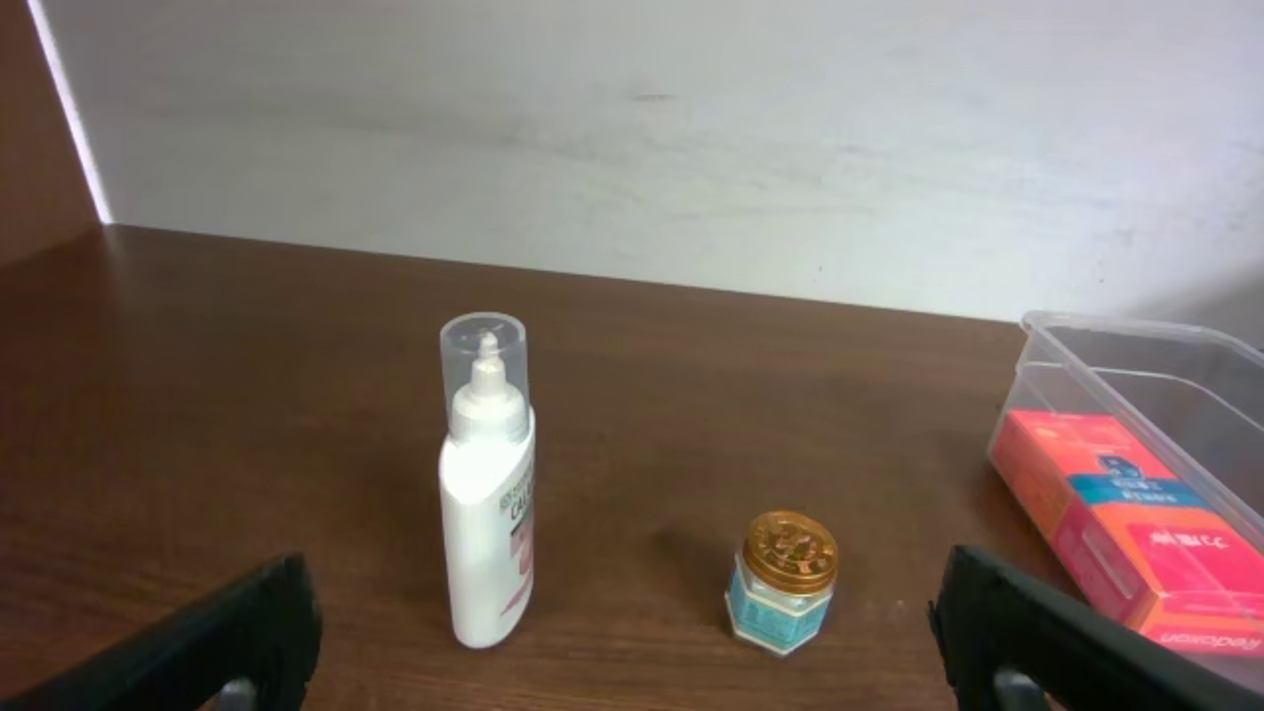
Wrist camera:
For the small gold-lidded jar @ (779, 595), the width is 4.0cm.
